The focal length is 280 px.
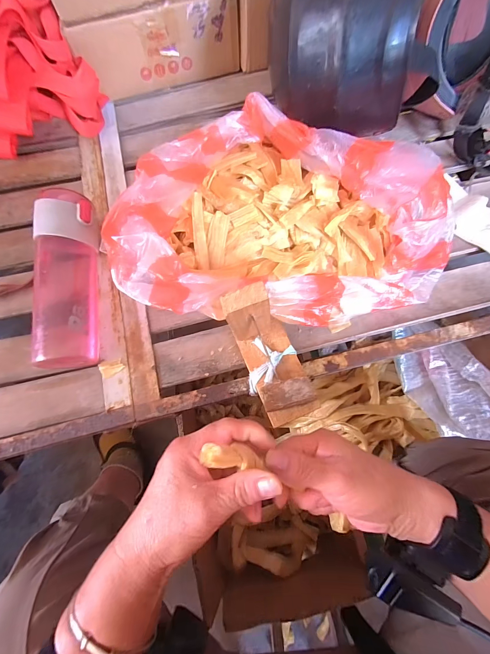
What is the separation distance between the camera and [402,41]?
0.269 meters

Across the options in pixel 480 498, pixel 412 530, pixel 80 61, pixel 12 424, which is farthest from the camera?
pixel 80 61

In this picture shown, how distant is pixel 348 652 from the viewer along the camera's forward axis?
36.2 cm

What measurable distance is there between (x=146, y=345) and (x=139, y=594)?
0.243 metres

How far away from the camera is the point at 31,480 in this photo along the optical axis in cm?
62.6

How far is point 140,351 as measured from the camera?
36.6 centimetres

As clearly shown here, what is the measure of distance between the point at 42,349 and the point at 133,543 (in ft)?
0.751

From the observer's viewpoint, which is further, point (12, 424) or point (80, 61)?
point (80, 61)

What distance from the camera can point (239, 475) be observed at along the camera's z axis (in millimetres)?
205

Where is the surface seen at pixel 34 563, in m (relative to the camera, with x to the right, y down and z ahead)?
(-0.214, 0.240, 0.287)

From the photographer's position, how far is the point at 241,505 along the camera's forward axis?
19.6 centimetres

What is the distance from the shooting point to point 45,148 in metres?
0.469

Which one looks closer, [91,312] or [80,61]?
[91,312]

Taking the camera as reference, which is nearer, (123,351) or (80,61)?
(123,351)

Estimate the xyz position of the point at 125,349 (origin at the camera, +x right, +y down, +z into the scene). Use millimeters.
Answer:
(-156, 29, 368)

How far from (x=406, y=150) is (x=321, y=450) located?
318mm

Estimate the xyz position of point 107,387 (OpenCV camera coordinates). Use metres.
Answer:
(-0.170, 0.075, 0.350)

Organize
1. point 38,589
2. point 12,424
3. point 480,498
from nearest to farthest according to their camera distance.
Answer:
point 38,589, point 480,498, point 12,424

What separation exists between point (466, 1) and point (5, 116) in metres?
0.714

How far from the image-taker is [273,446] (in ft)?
0.755

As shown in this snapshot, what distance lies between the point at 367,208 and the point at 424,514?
0.331 meters

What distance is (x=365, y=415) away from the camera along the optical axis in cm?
47.2

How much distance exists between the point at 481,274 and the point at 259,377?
0.335 metres
